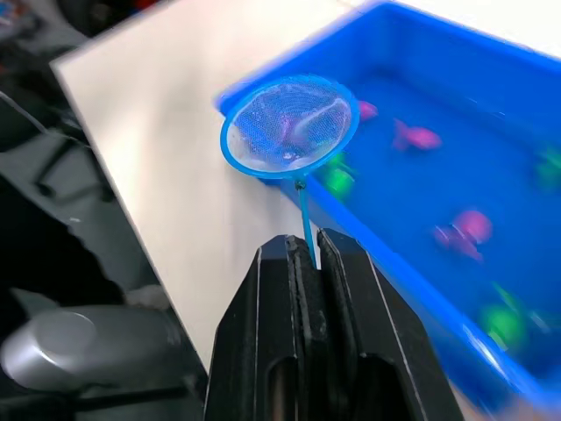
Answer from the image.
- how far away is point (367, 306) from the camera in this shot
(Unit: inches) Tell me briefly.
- In camera coordinates, point (367, 306) has a depth of 2.5 in.
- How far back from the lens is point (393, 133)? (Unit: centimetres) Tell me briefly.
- Seen from the camera, point (393, 133) lies at a depth of 30.5 cm.
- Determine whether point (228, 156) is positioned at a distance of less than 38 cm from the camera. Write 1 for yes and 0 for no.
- 1
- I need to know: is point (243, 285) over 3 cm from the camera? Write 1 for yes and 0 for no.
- 1
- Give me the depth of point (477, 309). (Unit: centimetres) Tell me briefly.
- Point (477, 309) is at a depth of 21.3 cm.
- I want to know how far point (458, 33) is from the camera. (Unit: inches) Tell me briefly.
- The z-distance from the camera to point (458, 33) is 10.8 in.
